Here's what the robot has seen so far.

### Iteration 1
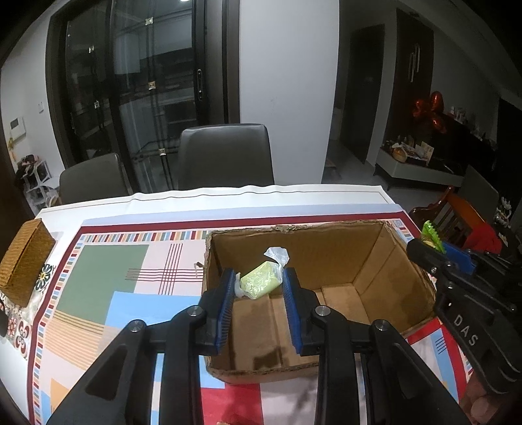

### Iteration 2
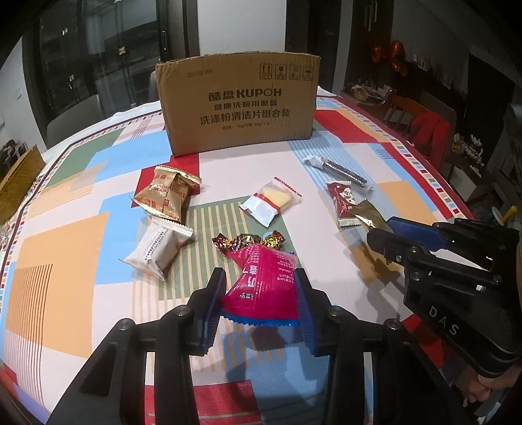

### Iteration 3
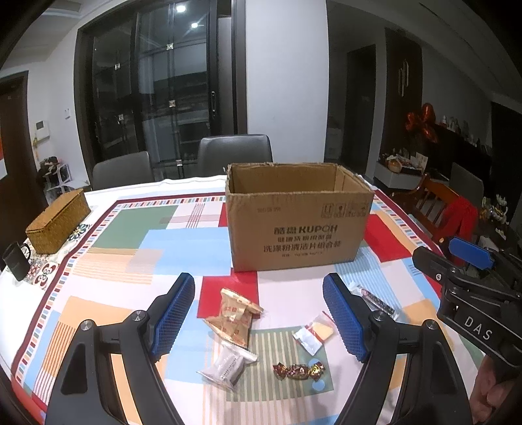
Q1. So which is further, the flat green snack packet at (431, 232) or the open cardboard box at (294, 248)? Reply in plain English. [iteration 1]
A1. The open cardboard box is further away.

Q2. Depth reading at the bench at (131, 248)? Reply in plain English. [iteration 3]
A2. About 39.7 centimetres from the camera.


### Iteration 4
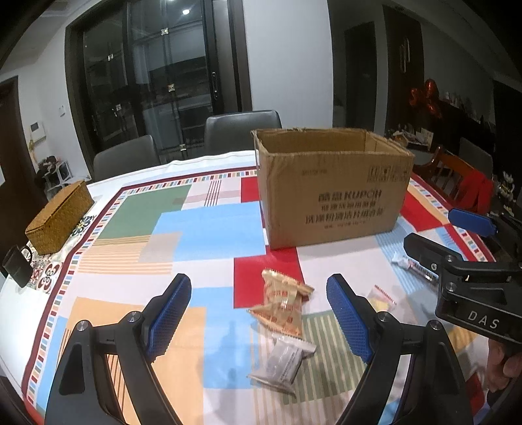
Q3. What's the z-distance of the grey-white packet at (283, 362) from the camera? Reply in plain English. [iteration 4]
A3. Looks like 15.7 centimetres.

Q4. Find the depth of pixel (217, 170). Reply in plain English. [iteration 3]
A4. It's roughly 97.1 centimetres from the lens.

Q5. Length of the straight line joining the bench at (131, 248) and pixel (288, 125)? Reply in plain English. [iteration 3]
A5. Estimated: 129.6 centimetres.

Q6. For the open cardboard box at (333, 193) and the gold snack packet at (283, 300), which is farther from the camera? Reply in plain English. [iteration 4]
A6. My answer is the open cardboard box.

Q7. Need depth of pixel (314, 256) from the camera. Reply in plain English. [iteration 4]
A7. 29.2 centimetres or so.

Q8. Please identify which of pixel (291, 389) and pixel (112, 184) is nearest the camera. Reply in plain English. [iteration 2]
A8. Pixel (291, 389) is nearer.

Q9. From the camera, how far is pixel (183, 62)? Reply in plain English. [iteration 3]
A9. That's 107.4 centimetres.

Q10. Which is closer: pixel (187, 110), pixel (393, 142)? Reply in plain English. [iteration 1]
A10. Pixel (187, 110) is in front.

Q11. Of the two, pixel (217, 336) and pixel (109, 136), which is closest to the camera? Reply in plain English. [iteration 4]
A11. It's pixel (217, 336).

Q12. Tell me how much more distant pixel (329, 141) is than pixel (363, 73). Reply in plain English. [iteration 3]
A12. The gap is 113.0 centimetres.

